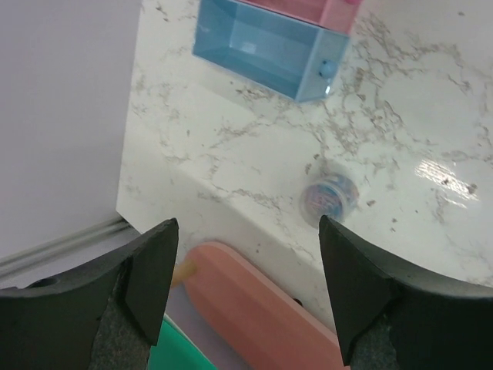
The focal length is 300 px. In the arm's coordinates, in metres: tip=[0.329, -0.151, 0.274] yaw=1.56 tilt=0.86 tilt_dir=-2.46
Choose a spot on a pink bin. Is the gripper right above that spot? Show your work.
Pink bin: at (331, 15)
Going straight down, the gripper lands at: (382, 155)
Gap right in the picture ≈ -0.043 m
Gap up in the picture ≈ 0.141 m
Picture right, in the arm's axes = (cos(yaw), sin(yaw)) = (cos(1.56), sin(1.56)) = (0.011, 1.000)
Picture up, in the arm's axes = (-sin(yaw), cos(yaw)) = (-1.000, 0.011)
Move = gap right · picture right + gap up · picture up = -0.043 · (0.011, 1.000) + 0.141 · (-1.000, 0.011) = (-0.141, -0.041) m
Goal = tip + move = (0.329, -0.151) + (-0.141, -0.041) = (0.188, -0.192) m
Length of the move = √((-0.141)² + (-0.041)²) = 0.147 m
Lined up (within 0.02 m)? 0.147 ≥ 0.02, so no
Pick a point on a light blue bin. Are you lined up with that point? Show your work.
Light blue bin: at (290, 55)
Going straight down, the gripper lands at: (382, 155)
Gap right in the picture ≈ -0.121 m
Gap up in the picture ≈ 0.118 m
Picture right, in the arm's axes = (cos(yaw), sin(yaw)) = (cos(1.56), sin(1.56)) = (0.011, 1.000)
Picture up, in the arm's axes = (-sin(yaw), cos(yaw)) = (-1.000, 0.011)
Move = gap right · picture right + gap up · picture up = -0.121 · (0.011, 1.000) + 0.118 · (-1.000, 0.011) = (-0.119, -0.120) m
Goal = tip + move = (0.329, -0.151) + (-0.119, -0.120) = (0.210, -0.271) m
Length of the move = √((-0.119)² + (-0.120)²) = 0.169 m
Lined up (within 0.02 m)? 0.169 ≥ 0.02, so no
